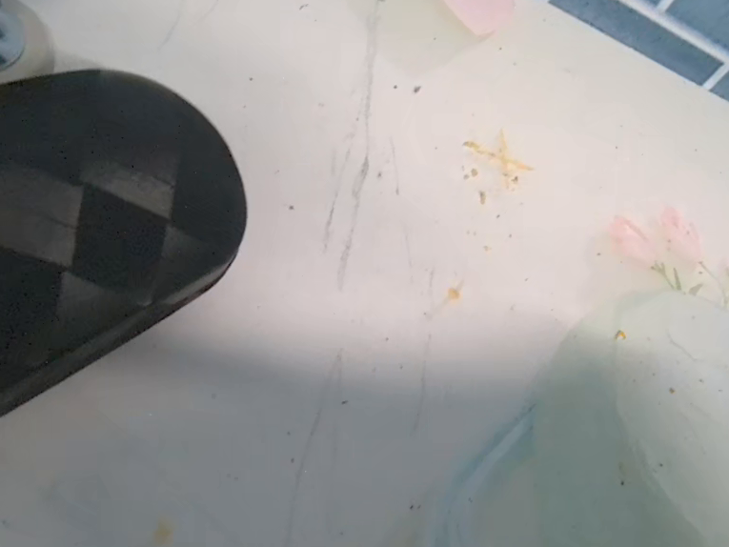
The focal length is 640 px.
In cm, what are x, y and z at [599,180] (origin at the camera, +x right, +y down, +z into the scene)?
(11.2, -3.9, 30.0)

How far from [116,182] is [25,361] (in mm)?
45

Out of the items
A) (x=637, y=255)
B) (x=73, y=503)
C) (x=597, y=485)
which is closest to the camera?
(x=73, y=503)

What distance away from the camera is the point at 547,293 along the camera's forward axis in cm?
25.3

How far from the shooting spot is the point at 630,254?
0.283 meters

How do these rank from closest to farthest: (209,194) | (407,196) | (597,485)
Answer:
(209,194) → (597,485) → (407,196)

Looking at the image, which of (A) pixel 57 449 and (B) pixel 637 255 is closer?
(A) pixel 57 449

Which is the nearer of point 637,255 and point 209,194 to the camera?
point 209,194

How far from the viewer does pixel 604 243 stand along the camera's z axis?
280mm

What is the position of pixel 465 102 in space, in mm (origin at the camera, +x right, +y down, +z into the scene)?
(46, -67, 290)

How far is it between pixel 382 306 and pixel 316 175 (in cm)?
5.1

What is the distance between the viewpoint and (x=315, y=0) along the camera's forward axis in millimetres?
284

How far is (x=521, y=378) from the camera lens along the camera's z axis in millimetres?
228

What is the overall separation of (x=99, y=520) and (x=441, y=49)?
0.747 ft

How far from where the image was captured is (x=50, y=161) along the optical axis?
0.536ft

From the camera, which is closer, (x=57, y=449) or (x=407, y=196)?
(x=57, y=449)

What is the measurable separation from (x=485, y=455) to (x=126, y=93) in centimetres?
14.3

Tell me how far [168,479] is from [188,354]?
0.034m

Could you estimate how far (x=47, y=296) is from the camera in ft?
0.501

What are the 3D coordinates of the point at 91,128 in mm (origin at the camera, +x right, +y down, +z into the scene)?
(-64, -31, 172)

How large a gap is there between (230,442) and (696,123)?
0.312 metres

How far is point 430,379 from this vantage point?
0.701 ft

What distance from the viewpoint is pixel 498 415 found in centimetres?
21.6
